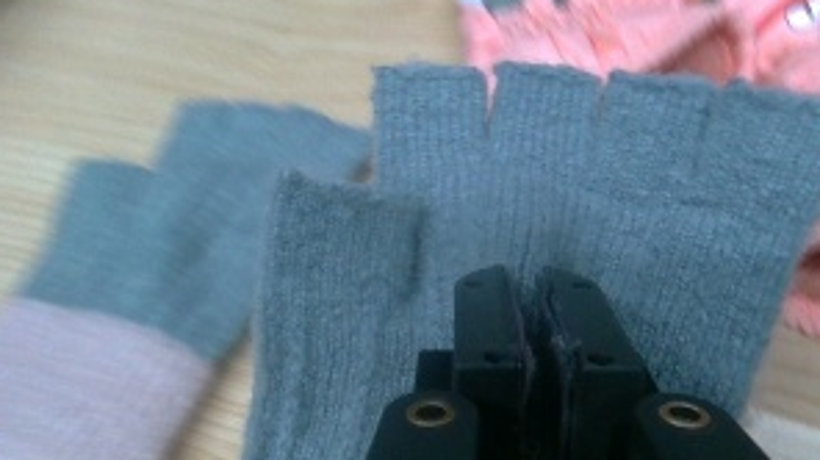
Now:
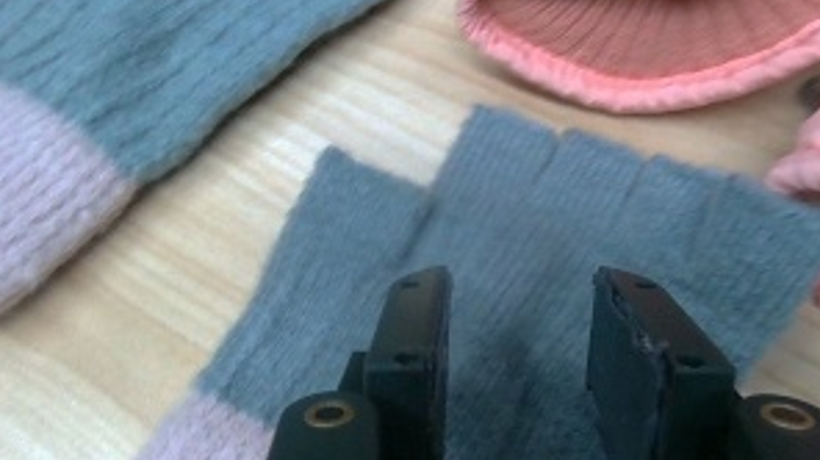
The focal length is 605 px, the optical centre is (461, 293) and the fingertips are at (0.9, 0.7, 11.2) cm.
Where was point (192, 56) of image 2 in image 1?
[229, 248]
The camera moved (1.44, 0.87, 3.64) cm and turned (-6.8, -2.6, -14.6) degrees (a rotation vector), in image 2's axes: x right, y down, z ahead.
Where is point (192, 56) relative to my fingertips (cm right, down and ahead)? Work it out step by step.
In image 1: (229, 248)
Lens distortion: small
Corrected for the turn = (229, 248) rotated by (6.8, 2.6, 14.6) degrees = (283, 122)
Disparity in x = 283 − 192 = 91 px
Pixels from centre = 283 − 461 = -178 px
Depth = (focal length × move right − pixels from centre × move ahead) ÷ disparity = (605 × 1.44 − (-178) × 3.64) ÷ 91 = (871.2 − (-647.92)) ÷ 91 = 1519.12 ÷ 91 = 16.7 cm
Right of the camera = (x − centre x) × depth ÷ focal length = (192 − 461) × 16.7 ÷ 605 = -7.4 cm
Down from the camera = (y − centre y) × depth ÷ focal length = (56 − 293) × 16.7 ÷ 605 = -6.5 cm
Offset = (right, down, depth) − fingertips = (-7.4, -6.5, 16.7) − (0.9, 0.7, 11.2) = (-8.3, -7.2, 5.5) cm
Between the fingers? no
